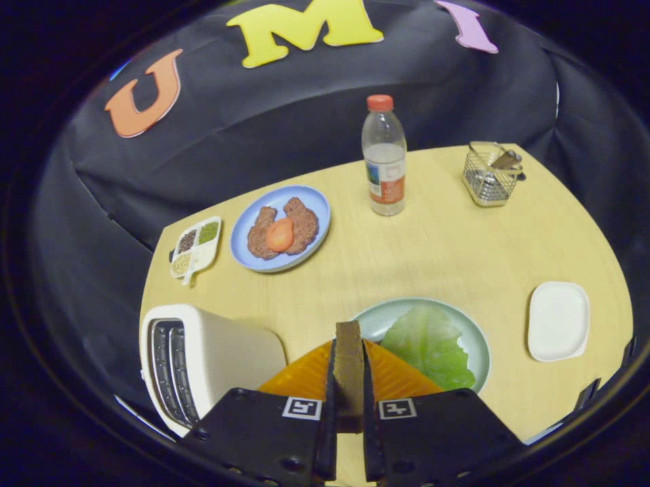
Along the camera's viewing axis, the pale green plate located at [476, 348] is 18.5 cm out.
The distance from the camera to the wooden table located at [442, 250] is 30.5 cm.
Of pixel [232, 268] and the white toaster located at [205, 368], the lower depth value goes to the white toaster located at [205, 368].
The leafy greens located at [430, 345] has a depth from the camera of 20.5 cm.
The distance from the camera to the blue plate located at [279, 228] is 38.8 cm.
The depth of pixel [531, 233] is 26.1 cm.
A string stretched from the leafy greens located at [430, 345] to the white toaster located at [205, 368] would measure 23.5 cm.
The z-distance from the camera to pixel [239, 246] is 40.2 cm.
